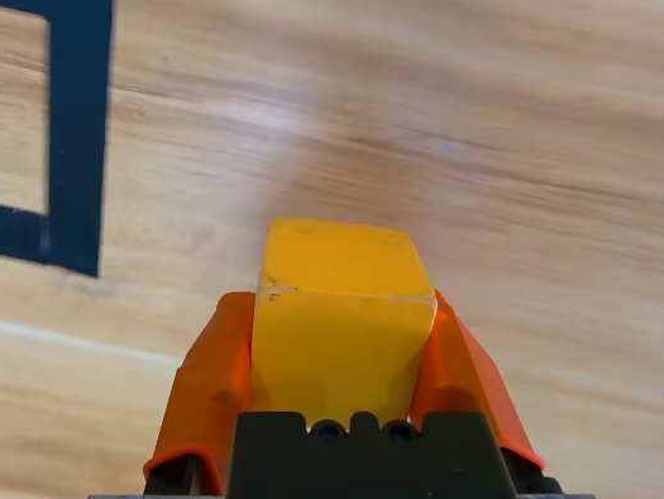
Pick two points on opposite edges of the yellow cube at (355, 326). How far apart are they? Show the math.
Actual size: about 4.3 cm
Opposite edges: (254, 313), (427, 336)
Size in the image = sqrt((427 - 254)^2 + (336 - 313)^2) = 175 px
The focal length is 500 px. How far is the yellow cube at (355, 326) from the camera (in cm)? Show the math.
Depth = focal length * actual size / size in the image = 500 * 4.3 / 175 = 12.3 cm
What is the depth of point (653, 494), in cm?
21.3
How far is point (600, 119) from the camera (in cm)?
15.0
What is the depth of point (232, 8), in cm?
14.2
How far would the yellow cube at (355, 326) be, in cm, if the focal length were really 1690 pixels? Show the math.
Depth = focal length * actual size / size in the image = 1690 * 4.3 / 175 = 41.5 cm
